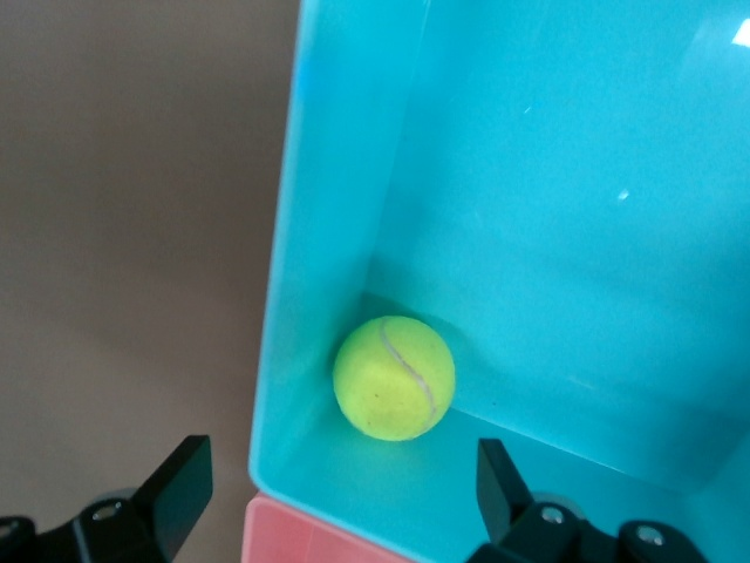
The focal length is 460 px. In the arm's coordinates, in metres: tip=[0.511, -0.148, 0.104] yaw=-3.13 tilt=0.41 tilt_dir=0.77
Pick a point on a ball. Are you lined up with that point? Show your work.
Ball: at (394, 378)
Going straight down, the gripper lands at: (397, 350)
Offset right in the image ≈ 0.000 m
Offset up in the image ≈ -0.011 m
Image right, in the arm's axes = (cos(yaw), sin(yaw)) = (cos(-3.13), sin(-3.13)) = (-1.000, -0.012)
Image up, in the arm's axes = (-sin(yaw), cos(yaw)) = (0.012, -1.000)
Move = offset right * image right + offset up * image up = 0.000 * (-1.000, -0.012) + (-0.011) * (0.012, -1.000) = (0.000, 0.011) m
Target = tip + move = (0.511, -0.148) + (0.000, 0.011) = (0.511, -0.137) m
Length of the move = sqrt(0.000^2 + 0.011^2) = 0.011 m
Lined up (within 0.02 m)? 0.011 < 0.02, so yes
